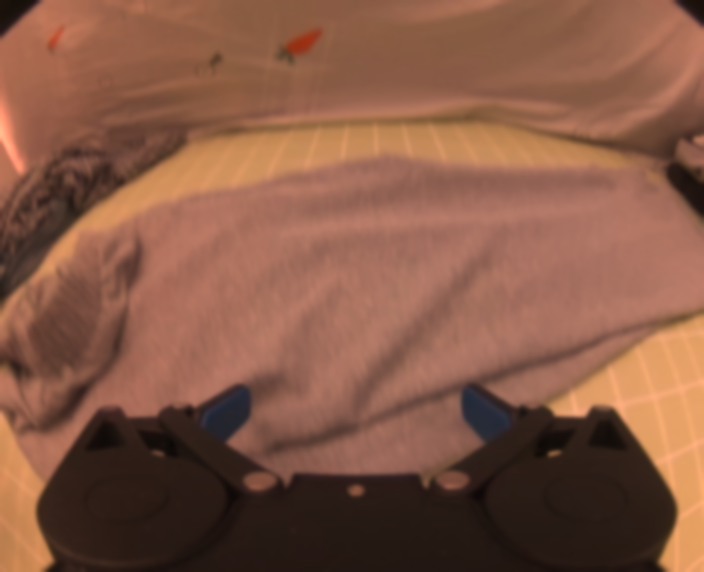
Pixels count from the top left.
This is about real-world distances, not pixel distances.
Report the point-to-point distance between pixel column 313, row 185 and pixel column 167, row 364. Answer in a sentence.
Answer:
The direct distance between pixel column 313, row 185 and pixel column 167, row 364 works out to 7.1 inches.
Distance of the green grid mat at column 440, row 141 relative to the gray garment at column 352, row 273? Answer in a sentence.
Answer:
The vector from the gray garment at column 352, row 273 to the green grid mat at column 440, row 141 has a length of 9.9 inches.
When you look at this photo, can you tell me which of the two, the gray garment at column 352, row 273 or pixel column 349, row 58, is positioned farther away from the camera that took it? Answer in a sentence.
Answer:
Comparing how far the gray garment at column 352, row 273 and pixel column 349, row 58 are from the camera, the farther is pixel column 349, row 58.
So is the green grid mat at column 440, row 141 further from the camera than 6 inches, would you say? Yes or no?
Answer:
Yes.
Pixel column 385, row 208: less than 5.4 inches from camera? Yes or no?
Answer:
No.
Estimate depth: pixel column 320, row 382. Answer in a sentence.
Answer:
The z-distance from the camera to pixel column 320, row 382 is 6.3 inches.
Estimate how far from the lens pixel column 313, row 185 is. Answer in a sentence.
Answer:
Relative to the camera, pixel column 313, row 185 sits at a depth of 10.3 inches.
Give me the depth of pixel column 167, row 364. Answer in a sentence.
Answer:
Pixel column 167, row 364 has a depth from the camera of 6.7 inches.
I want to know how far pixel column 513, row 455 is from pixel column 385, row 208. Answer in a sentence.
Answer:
The actual distance between pixel column 513, row 455 and pixel column 385, row 208 is close to 8.5 inches.
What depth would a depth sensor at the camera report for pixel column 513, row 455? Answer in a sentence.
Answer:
The depth of pixel column 513, row 455 is 2.4 inches.
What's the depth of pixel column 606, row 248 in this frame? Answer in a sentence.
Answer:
Pixel column 606, row 248 is at a depth of 9.2 inches.
